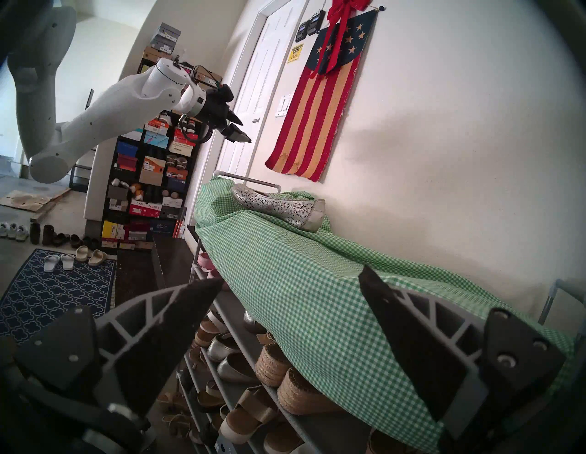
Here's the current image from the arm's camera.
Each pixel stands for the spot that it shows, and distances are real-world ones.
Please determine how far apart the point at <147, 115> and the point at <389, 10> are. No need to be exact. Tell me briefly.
My estimate is 886 millimeters.
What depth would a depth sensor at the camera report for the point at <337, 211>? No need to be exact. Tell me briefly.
Depth: 714 millimeters.
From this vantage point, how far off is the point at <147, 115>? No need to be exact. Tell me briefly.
Around 437 millimeters.
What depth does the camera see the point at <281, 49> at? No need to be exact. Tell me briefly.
Approximately 1385 millimeters.
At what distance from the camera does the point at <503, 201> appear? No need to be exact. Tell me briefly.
Looks like 379 millimeters.
